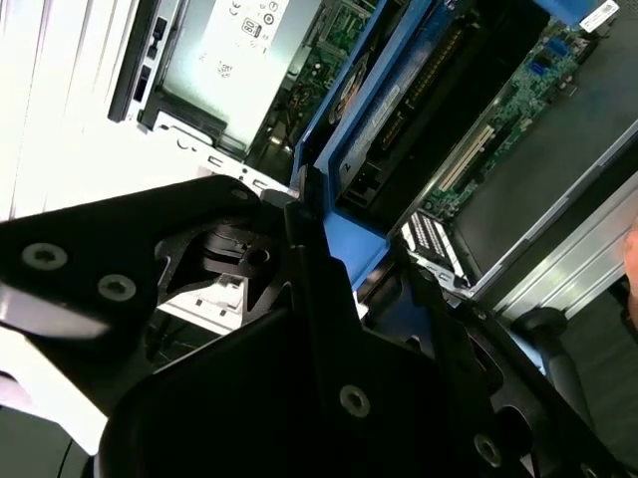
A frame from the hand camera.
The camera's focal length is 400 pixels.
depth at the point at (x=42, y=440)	1.07 metres
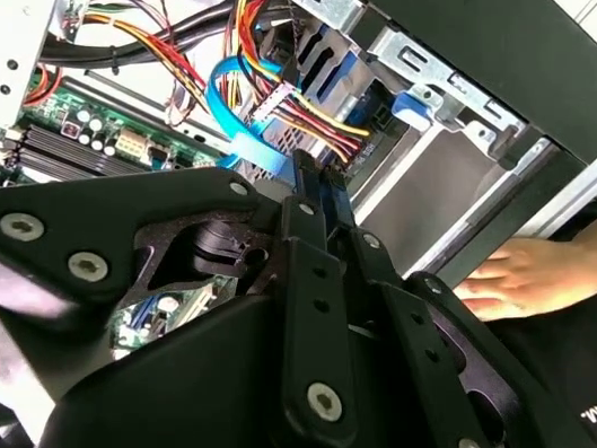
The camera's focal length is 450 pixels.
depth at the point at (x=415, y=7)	0.15 metres
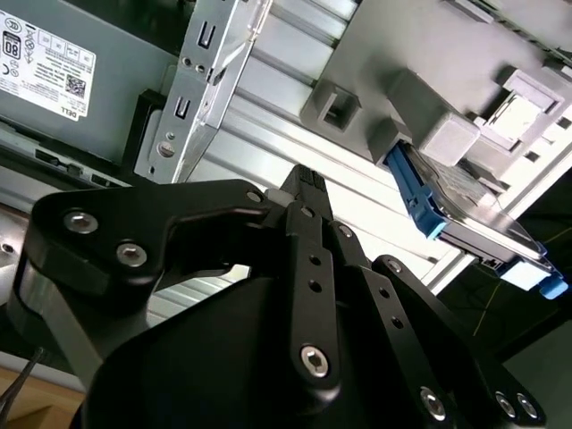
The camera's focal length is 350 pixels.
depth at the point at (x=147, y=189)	0.09 metres
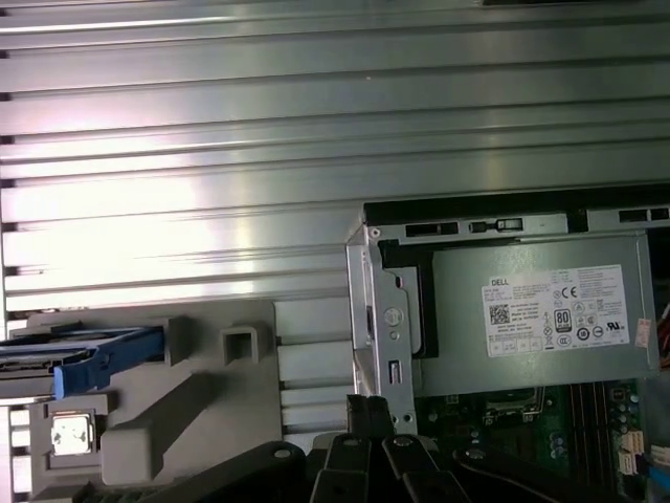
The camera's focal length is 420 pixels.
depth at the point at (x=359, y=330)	0.36 metres
